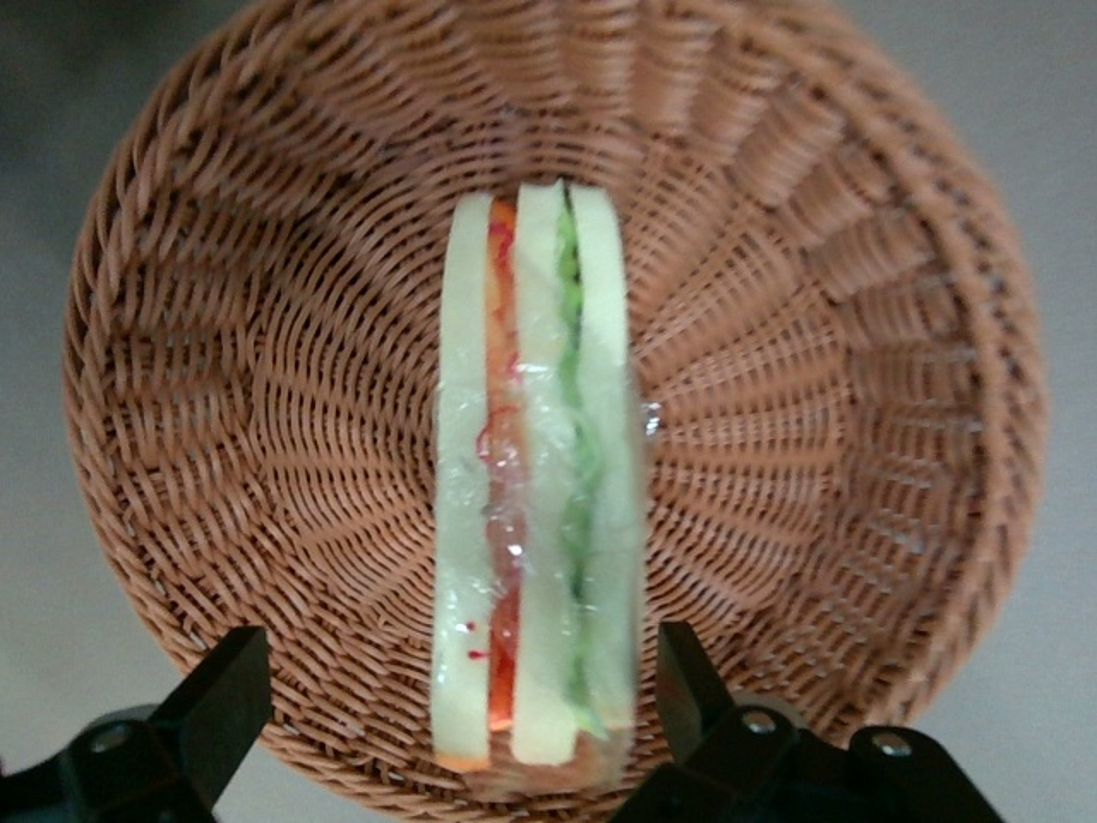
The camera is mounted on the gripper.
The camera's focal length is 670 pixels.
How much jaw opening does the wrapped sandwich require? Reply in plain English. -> The estimated width of the wrapped sandwich is 4.9 cm.
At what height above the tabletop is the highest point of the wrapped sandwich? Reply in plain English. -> Measured up from the tabletop, the highest point of the wrapped sandwich is at 13.3 cm.
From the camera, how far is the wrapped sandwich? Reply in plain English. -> Measured from the camera, the wrapped sandwich is 15.2 cm away.
